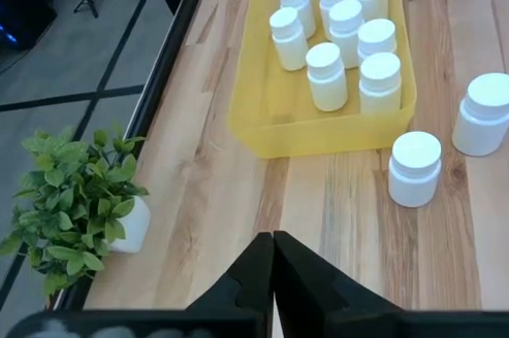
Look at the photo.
Would the cap seen at (347, 20) survive a crop that discards everything to the left of the gripper?
yes
In a horizontally flipped print of this photo, which half, right or left, should you tell a friend to check for the cap seen at (347, 20)?
left
If this picture were rotated 90 degrees clockwise, which of the pill bottle seen at (326, 71) or the cap seen at (347, 20) would be further left?
the pill bottle
